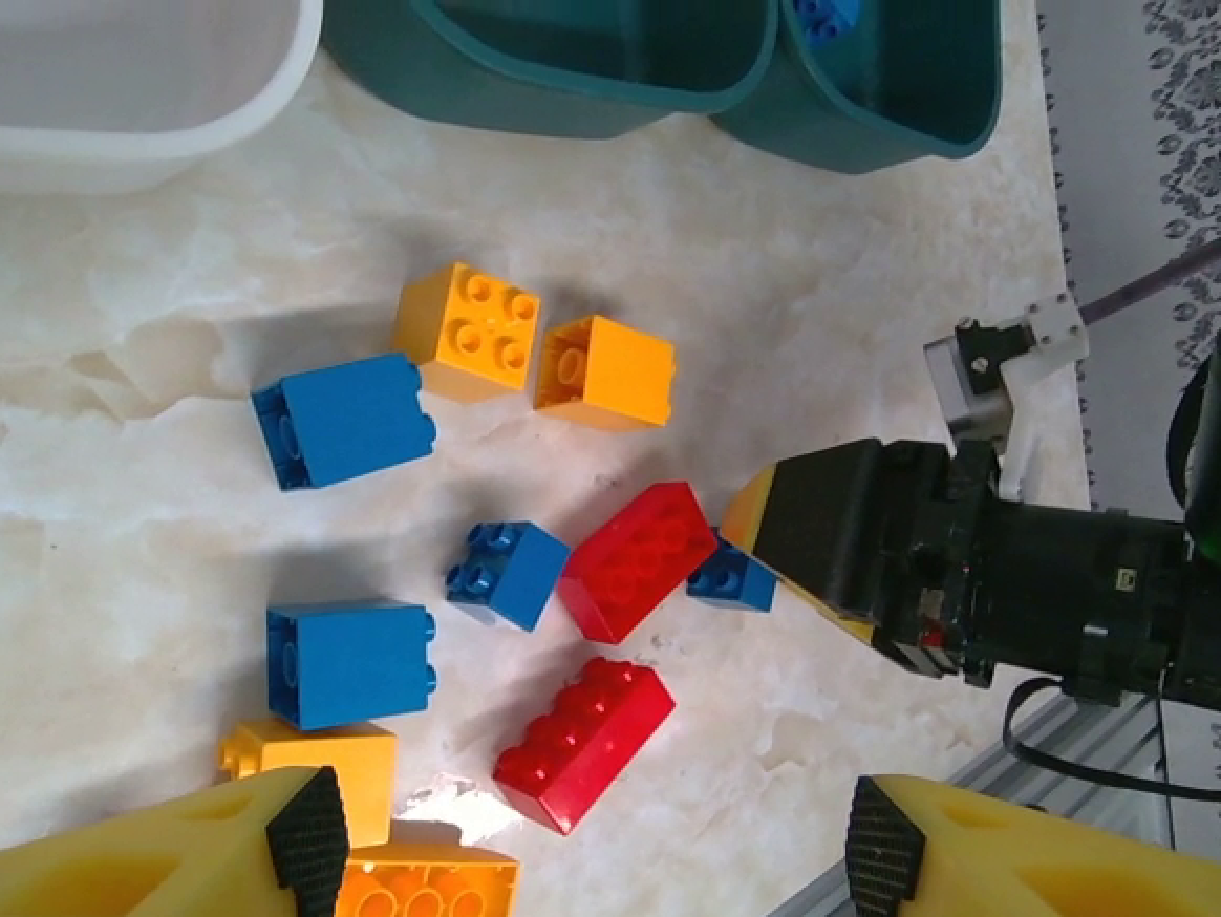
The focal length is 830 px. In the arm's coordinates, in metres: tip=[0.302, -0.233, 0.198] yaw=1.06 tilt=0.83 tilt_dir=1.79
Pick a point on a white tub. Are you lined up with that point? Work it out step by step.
White tub: at (61, 95)
Where the gripper would land, going straight down: (197, 656)
Gap right in the image ≈ -0.040 m
Gap up in the image ≈ 0.152 m
Image right, in the arm's axes = (cos(yaw), sin(yaw)) = (cos(1.06), sin(1.06)) = (0.489, 0.872)
Image up, in the arm's axes = (-sin(yaw), cos(yaw)) = (-0.872, 0.489)
Move = gap right × image right + gap up × image up = -0.040 × (0.489, 0.872) + 0.152 × (-0.872, 0.489) = (-0.152, 0.039) m
New position = tip + move = (0.302, -0.233) + (-0.152, 0.039) = (0.150, -0.194) m
Length of the move = √((-0.152)² + 0.039²) = 0.157 m
Lined up (within 0.02 m)? 0.157 ≥ 0.02, so no
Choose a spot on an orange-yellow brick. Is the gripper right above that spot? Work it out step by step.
Orange-yellow brick: at (466, 324)
Where the gripper would land, going straight down: (197, 656)
Gap right in the image ≈ 0.062 m
Gap up in the image ≈ 0.099 m
Image right, in the arm's axes = (cos(yaw), sin(yaw)) = (cos(1.06), sin(1.06)) = (0.489, 0.872)
Image up, in the arm's axes = (-sin(yaw), cos(yaw)) = (-0.872, 0.489)
Move = gap right × image right + gap up × image up = 0.062 × (0.489, 0.872) + 0.099 × (-0.872, 0.489) = (-0.056, 0.102) m
New position = tip + move = (0.302, -0.233) + (-0.056, 0.102) = (0.246, -0.131) m
Length of the move = √((-0.056)² + 0.102²) = 0.116 m
Lined up (within 0.02 m)? 0.116 ≥ 0.02, so no
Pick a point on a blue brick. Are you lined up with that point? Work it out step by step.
Blue brick: at (345, 420)
Where the gripper would land, going straight down: (197, 656)
Gap right in the image ≈ 0.029 m
Gap up in the image ≈ 0.068 m
Image right, in the arm's axes = (cos(yaw), sin(yaw)) = (cos(1.06), sin(1.06)) = (0.489, 0.872)
Image up, in the arm's axes = (-sin(yaw), cos(yaw)) = (-0.872, 0.489)
Move = gap right × image right + gap up × image up = 0.029 × (0.489, 0.872) + 0.068 × (-0.872, 0.489) = (-0.045, 0.059) m
New position = tip + move = (0.302, -0.233) + (-0.045, 0.059) = (0.257, -0.174) m
Length of the move = √((-0.045)² + 0.059²) = 0.074 m
Lined up (within 0.02 m)? 0.074 ≥ 0.02, so no
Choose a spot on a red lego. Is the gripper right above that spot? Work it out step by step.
Red lego: at (584, 743)
Where the gripper would land, going straight down: (197, 656)
Gap right in the image ≈ 0.117 m
Gap up in the image ≈ -0.034 m
Image right, in the arm's axes = (cos(yaw), sin(yaw)) = (cos(1.06), sin(1.06)) = (0.489, 0.872)
Image up, in the arm's axes = (-sin(yaw), cos(yaw)) = (-0.872, 0.489)
Move = gap right × image right + gap up × image up = 0.117 × (0.489, 0.872) + (-0.034) × (-0.872, 0.489) = (0.087, 0.085) m
New position = tip + move = (0.302, -0.233) + (0.087, 0.085) = (0.389, -0.148) m
Length of the move = √(0.087² + 0.085²) = 0.122 m
Lined up (within 0.02 m)? 0.122 ≥ 0.02, so no
